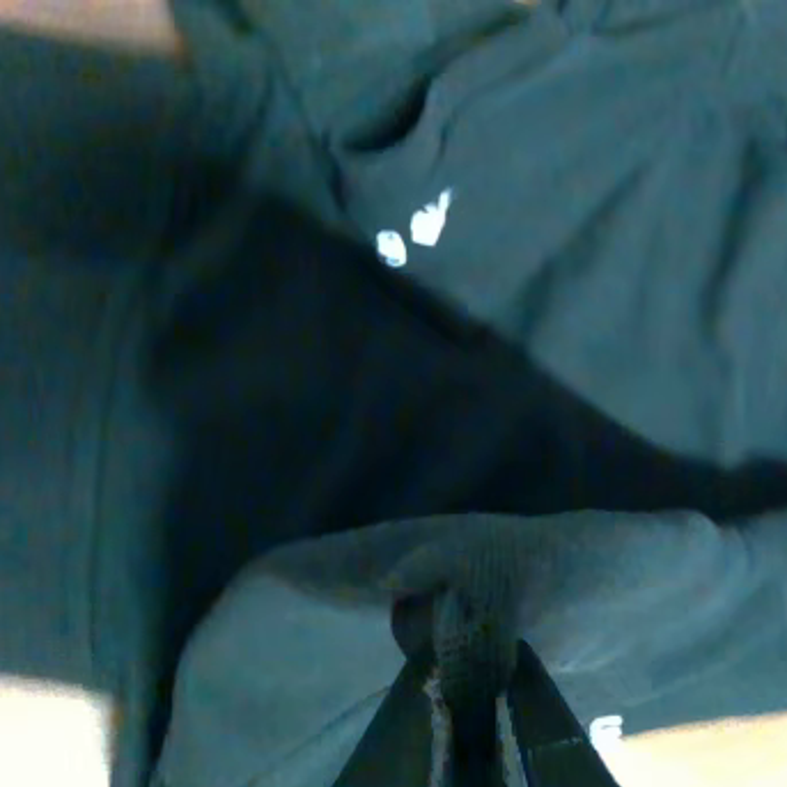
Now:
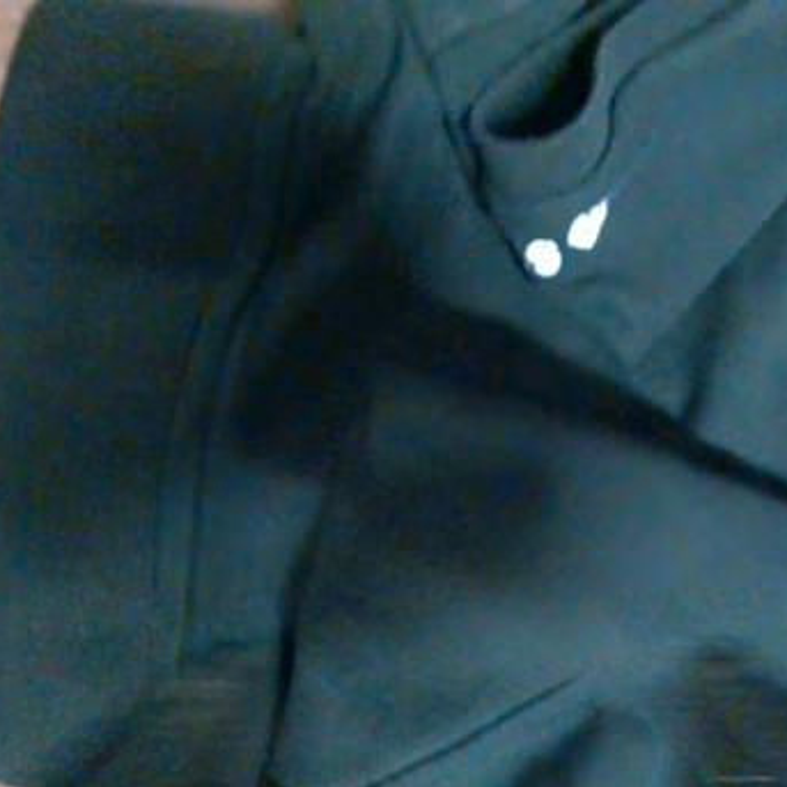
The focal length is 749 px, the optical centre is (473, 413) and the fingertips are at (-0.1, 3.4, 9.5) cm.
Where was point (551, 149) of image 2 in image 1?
[393, 158]
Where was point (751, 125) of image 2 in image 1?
[563, 147]
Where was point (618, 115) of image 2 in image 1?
[449, 136]
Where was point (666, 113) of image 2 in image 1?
[490, 135]
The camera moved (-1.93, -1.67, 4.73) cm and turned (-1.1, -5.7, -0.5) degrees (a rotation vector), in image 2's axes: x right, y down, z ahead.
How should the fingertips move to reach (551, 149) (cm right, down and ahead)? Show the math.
In image 1: (393, 158)
Lens distortion: small
Corrected for the turn = (393, 158) rotated by (1.1, 5.7, 0.5) degrees = (470, 143)
Parallax in x = 470 - 551 = -81 px
Pixels from centre = 470 - 473 = -3 px
Depth = (focal length * move right - pixels from centre * move ahead) / parallax = (749 * (-1.93) - (-3) * 4.73) / (-81) = (-1445.57 - (-14.19)) / (-81) = -1431.38 / (-81) = 17.7 cm
Right of the camera = (x - centre x) * depth / focal length = (551 - 473) * 17.7 / 749 = 1.8 cm
Down from the camera = (y - centre y) * depth / focal length = (149 - 413) * 17.7 / 749 = -6.2 cm
Offset = (right, down, depth) - fingertips = (1.8, -6.2, 17.7) - (-0.1, 3.4, 9.5) = (1.9, -9.6, 8.2) cm
Between the fingers? no
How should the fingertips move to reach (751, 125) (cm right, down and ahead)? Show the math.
In image 1: (563, 147)
Lens distortion: small
Corrected for the turn = (563, 147) rotated by (1.1, 5.7, 0.5) degrees = (643, 127)
Parallax in x = 643 - 751 = -108 px
Pixels from centre = 643 - 473 = 170 px
Depth = (focal length * move right - pixels from centre * move ahead) / parallax = (749 * (-1.93) - 170 * 4.73) / (-108) = (-1445.57 - 804.1) / (-108) = -2249.67 / (-108) = 20.8 cm
Right of the camera = (x - centre x) * depth / focal length = (751 - 473) * 20.8 / 749 = 7.7 cm
Down from the camera = (y - centre y) * depth / focal length = (125 - 413) * 20.8 / 749 = -8.0 cm
Offset = (right, down, depth) - fingertips = (7.7, -8.0, 20.8) - (-0.1, 3.4, 9.5) = (7.8, -11.4, 11.3) cm
Between the fingers? no
